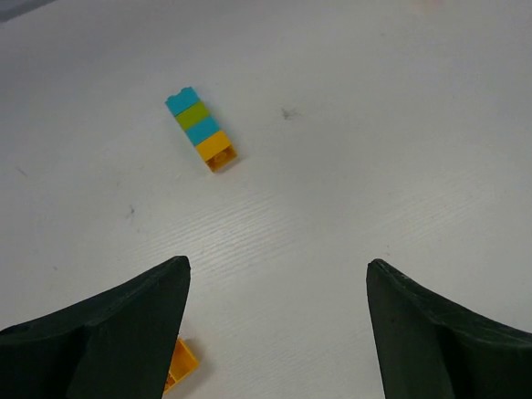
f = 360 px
Query: How far are the tips of the gripper jaws from the lime green brick at [195, 113]?
[a] 45.8 cm
[b] 83.9 cm
[c] 25.1 cm
Result: [c] 25.1 cm
